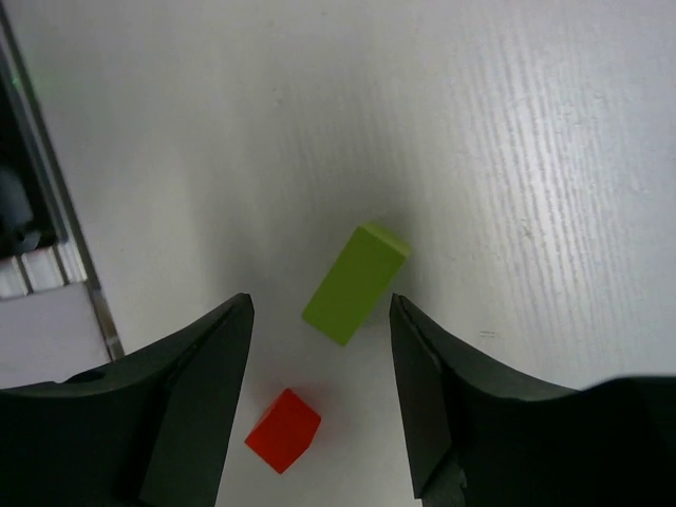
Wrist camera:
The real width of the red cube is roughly three centimetres.
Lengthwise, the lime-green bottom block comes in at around five centimetres.
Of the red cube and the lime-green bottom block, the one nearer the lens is the lime-green bottom block.
